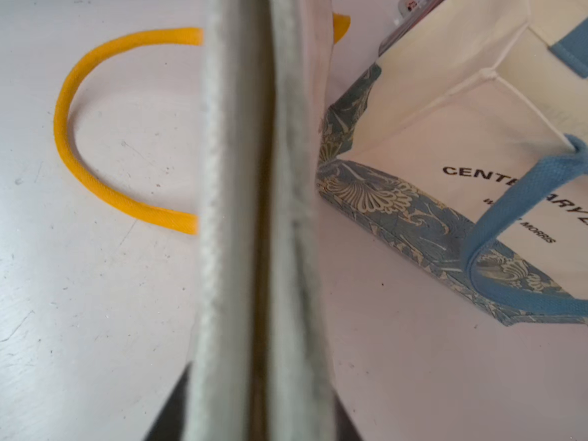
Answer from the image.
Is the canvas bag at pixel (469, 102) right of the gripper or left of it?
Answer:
Should be right.
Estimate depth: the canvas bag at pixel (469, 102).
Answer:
Around 20.2 centimetres.
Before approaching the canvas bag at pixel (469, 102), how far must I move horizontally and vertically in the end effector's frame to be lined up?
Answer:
The gripper should go 12.7 centimetres to the right and 4.0 centimetres up.
